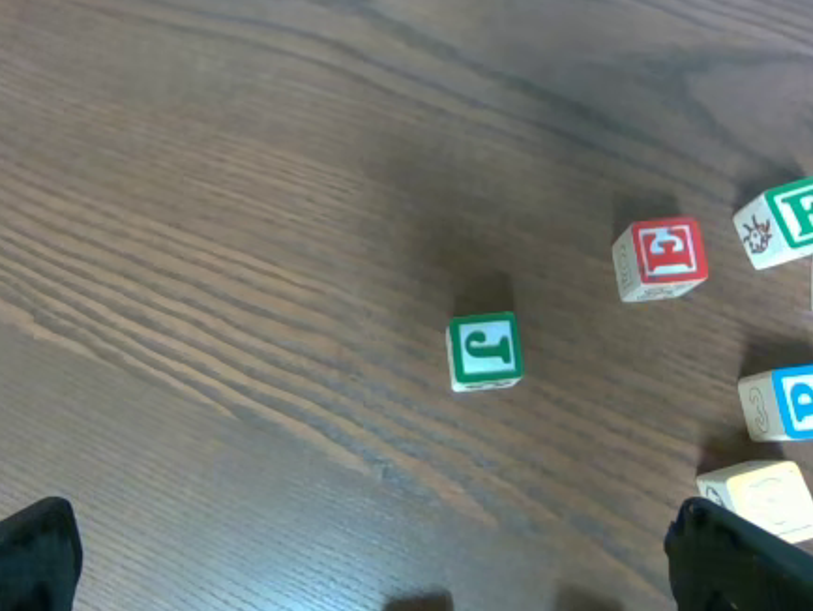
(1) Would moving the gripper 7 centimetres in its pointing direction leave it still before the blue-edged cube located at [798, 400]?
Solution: Yes
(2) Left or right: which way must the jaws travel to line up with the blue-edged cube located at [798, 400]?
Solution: right
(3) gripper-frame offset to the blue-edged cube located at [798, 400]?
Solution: 18.1 centimetres to the right / 6.9 centimetres down / 14.2 centimetres forward
